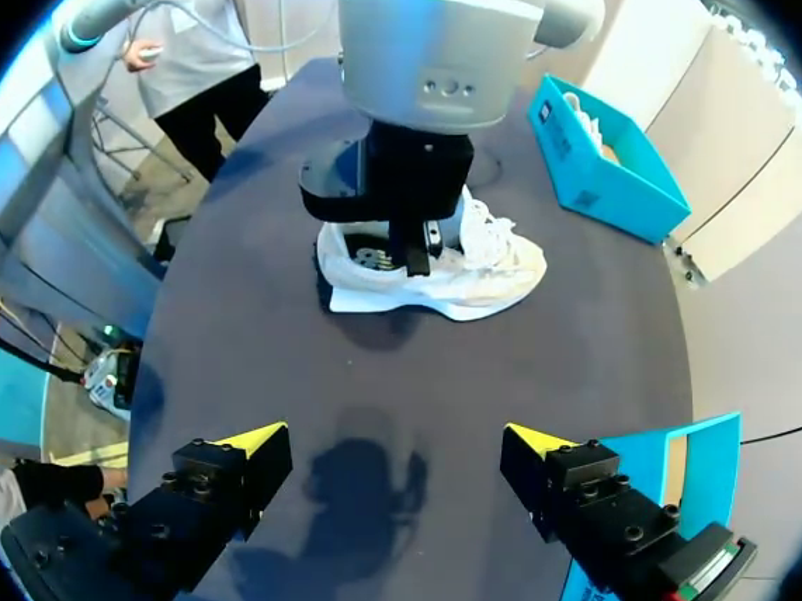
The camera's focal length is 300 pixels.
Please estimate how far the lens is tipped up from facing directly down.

24°

